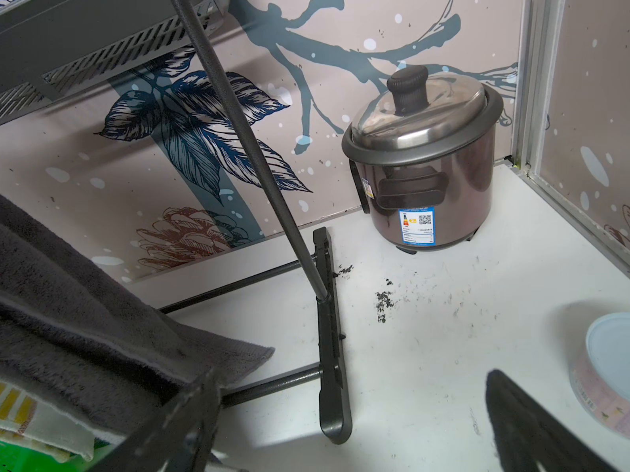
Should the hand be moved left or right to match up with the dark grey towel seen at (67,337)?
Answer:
left
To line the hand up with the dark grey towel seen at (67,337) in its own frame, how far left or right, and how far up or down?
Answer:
left by 7.8 inches, down by 2.2 inches
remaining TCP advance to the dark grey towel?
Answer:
2.8 inches
